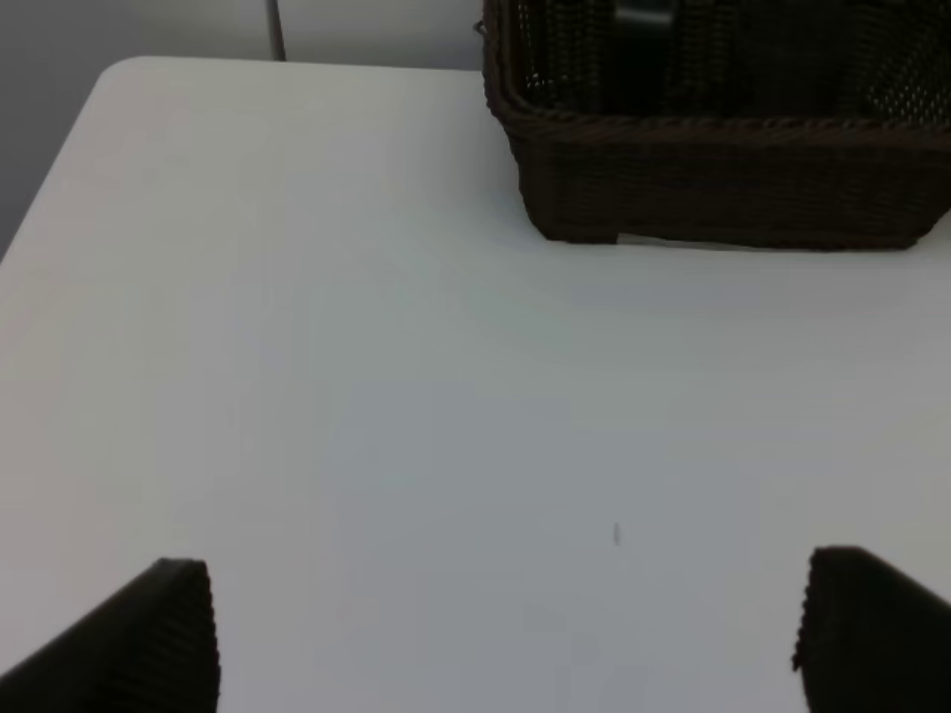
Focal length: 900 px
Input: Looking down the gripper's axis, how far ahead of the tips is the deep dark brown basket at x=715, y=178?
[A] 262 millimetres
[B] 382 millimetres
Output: [B] 382 millimetres
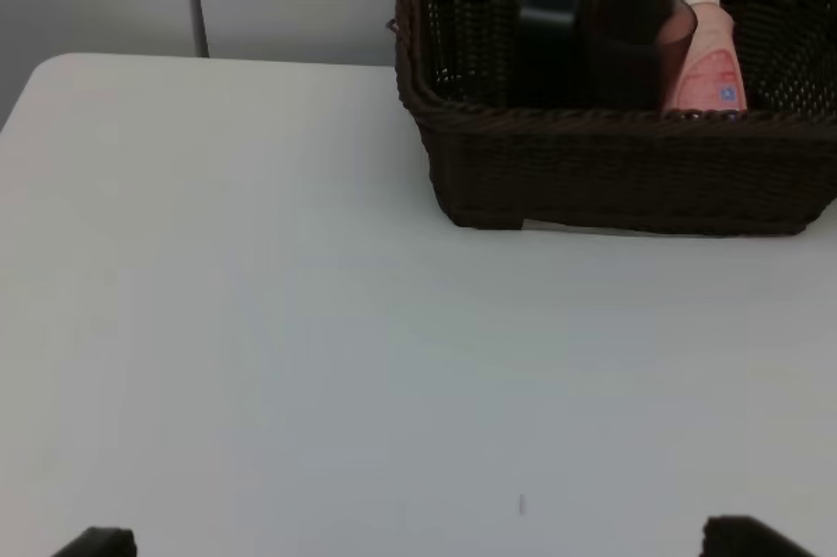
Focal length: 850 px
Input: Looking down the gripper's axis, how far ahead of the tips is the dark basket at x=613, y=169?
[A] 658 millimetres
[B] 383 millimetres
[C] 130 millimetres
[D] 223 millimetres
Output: [B] 383 millimetres
